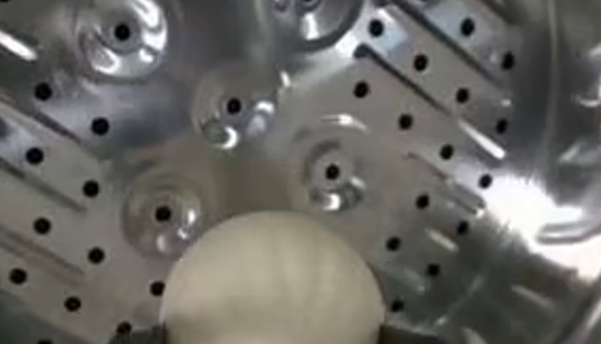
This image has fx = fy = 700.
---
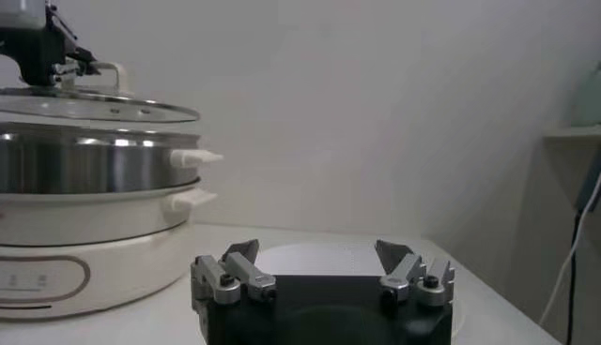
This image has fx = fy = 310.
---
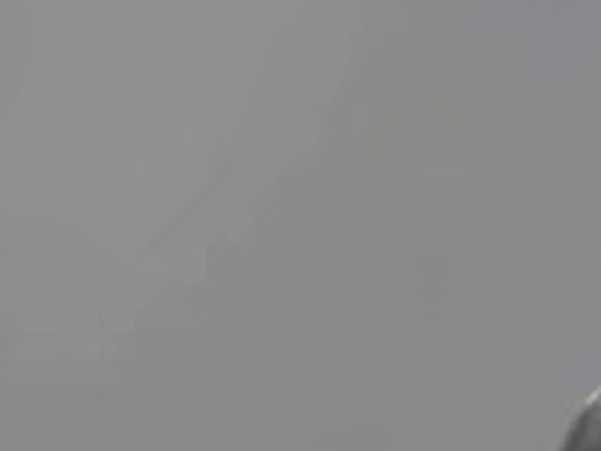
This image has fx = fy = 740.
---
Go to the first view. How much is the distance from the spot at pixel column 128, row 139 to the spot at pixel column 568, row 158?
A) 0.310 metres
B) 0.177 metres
B
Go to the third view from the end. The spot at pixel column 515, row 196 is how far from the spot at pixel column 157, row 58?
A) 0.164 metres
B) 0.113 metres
A
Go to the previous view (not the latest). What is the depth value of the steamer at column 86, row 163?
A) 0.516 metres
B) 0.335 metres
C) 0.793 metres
B
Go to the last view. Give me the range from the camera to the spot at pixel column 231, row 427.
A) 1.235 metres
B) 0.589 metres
B
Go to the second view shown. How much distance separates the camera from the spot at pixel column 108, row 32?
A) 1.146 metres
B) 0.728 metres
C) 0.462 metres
B
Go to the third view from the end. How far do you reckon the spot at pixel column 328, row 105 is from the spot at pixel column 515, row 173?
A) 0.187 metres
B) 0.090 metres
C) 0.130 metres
B
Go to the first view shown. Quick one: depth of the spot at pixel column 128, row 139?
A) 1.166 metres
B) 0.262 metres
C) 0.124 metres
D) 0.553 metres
B
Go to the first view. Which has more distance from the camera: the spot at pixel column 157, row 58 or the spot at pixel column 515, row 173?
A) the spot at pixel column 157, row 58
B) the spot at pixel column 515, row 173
B
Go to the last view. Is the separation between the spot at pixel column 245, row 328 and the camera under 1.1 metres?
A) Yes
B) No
A
